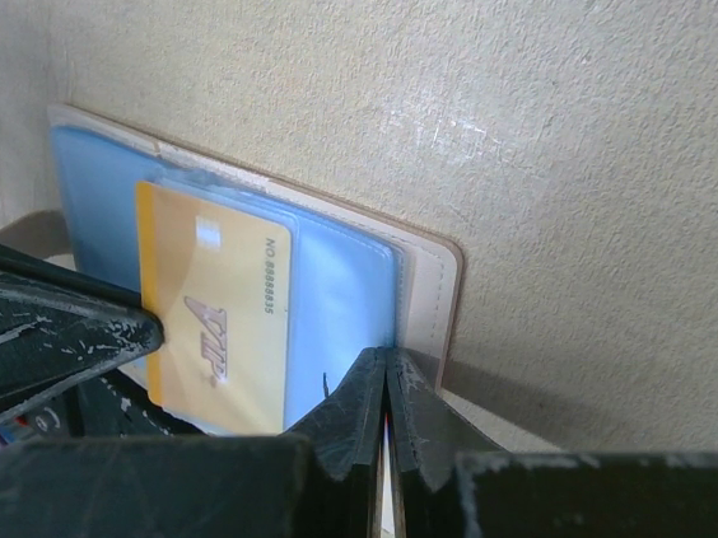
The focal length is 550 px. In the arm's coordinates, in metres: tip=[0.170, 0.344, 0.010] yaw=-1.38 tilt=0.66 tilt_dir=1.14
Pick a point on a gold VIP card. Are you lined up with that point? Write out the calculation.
Gold VIP card: pixel (215, 252)
Spot straight below the gripper: (400, 354)
Offset right in the image ≈ -0.058 m
Offset up in the image ≈ 0.021 m
Image right, in the arm's axes = (cos(yaw), sin(yaw)) = (cos(-1.38), sin(-1.38)) = (0.190, -0.982)
Image up, in the arm's axes = (-sin(yaw), cos(yaw)) = (0.982, 0.190)
Move = offset right * image right + offset up * image up = -0.058 * (0.190, -0.982) + 0.021 * (0.982, 0.190) = (0.010, 0.061) m
New position = tip + move = (0.170, 0.344) + (0.010, 0.061) = (0.180, 0.405) m
Distance to move = sqrt(0.010^2 + 0.061^2) = 0.062 m
Lined up (within 0.02 m)? 0.062 >= 0.02, so no
